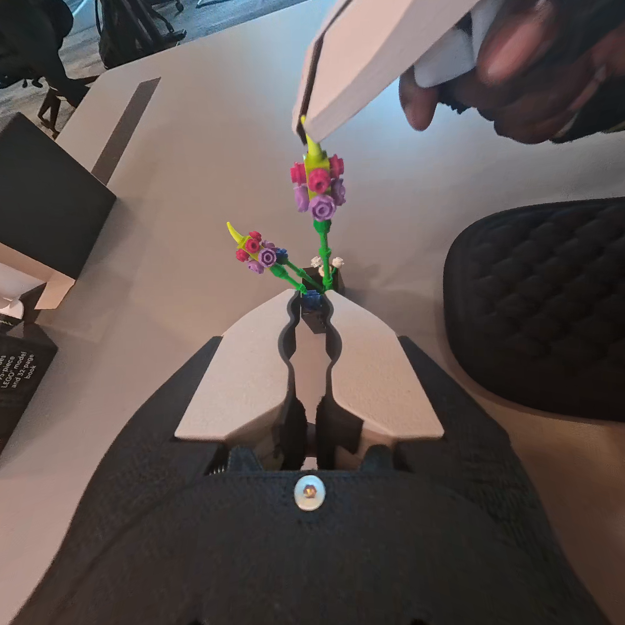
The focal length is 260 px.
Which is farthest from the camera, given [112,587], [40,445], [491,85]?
[40,445]

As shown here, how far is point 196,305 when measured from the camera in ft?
0.748

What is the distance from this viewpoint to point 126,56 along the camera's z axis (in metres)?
2.284

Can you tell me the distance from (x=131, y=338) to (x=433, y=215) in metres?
0.273

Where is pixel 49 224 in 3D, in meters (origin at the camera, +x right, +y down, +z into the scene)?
(-0.260, -0.087, 0.260)

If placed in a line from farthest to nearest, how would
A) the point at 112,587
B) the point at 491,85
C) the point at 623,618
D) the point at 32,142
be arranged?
the point at 32,142, the point at 623,618, the point at 491,85, the point at 112,587

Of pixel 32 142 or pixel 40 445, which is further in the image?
pixel 32 142

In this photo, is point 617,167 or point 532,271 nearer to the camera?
point 532,271

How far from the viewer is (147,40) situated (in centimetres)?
220.9

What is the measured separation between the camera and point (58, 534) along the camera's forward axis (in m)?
0.180

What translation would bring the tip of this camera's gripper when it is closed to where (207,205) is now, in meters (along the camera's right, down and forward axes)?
(-0.111, -0.104, 0.134)

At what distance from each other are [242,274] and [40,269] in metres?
0.220

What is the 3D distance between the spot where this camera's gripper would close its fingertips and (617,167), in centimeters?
22.9

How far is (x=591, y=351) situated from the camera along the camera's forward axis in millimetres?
127

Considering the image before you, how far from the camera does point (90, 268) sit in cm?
28.7

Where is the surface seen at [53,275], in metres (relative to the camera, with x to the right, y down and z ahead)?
(-0.276, -0.039, 0.280)

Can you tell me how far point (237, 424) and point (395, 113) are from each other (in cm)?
31.2

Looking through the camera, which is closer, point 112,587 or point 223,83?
point 112,587

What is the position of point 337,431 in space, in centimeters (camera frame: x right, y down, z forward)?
(0.7, 3.3, 7.3)

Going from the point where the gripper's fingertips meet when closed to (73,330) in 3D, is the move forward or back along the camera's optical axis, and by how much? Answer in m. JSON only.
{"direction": "forward", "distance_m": 0.112}

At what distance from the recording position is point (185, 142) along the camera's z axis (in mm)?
340

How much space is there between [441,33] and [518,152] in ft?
0.666

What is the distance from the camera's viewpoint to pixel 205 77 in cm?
39.6

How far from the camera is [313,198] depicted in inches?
3.54

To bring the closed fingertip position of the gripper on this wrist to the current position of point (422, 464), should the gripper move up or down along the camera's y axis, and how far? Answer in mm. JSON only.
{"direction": "down", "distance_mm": 43}

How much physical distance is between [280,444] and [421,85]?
0.188 metres

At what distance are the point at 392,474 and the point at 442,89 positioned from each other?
14.3 cm
